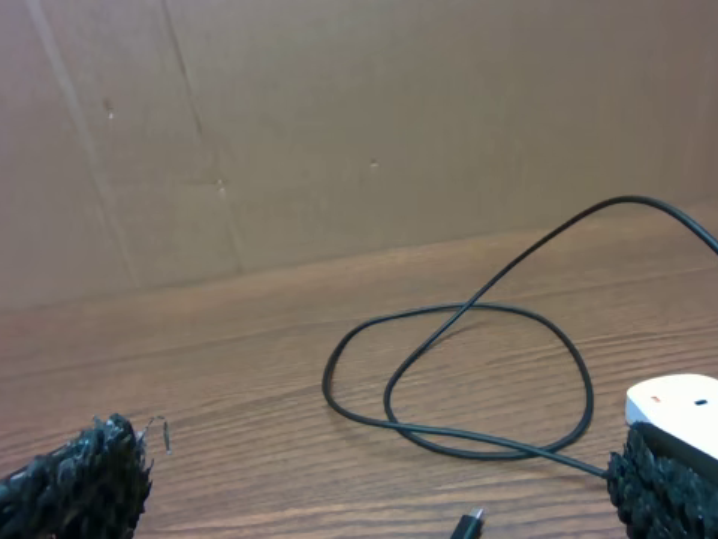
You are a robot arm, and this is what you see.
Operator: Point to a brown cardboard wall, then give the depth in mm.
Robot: <362, 135>, 573 millimeters
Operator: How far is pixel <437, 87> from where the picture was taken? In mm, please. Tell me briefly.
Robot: Relative to the camera, pixel <437, 87> sits at a depth of 548 millimeters.
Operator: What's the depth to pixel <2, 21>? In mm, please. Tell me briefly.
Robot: The camera sees pixel <2, 21> at a depth of 537 millimeters.
